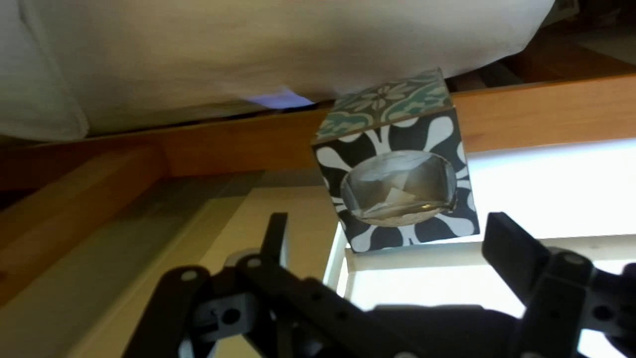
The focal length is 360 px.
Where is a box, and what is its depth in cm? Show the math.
Pixel: (387, 145)
Opposite edges: (324, 180), (463, 150)
Span in the image = √((463 − 324)² + (180 − 150)²) = 142 px
True span ≈ 10.9 cm
Distance from the camera = focal length × true span ÷ span in the image = 360 × 10.9 ÷ 142 = 27.6 cm
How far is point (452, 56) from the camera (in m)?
0.467
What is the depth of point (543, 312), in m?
0.085
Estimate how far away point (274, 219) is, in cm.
15.0
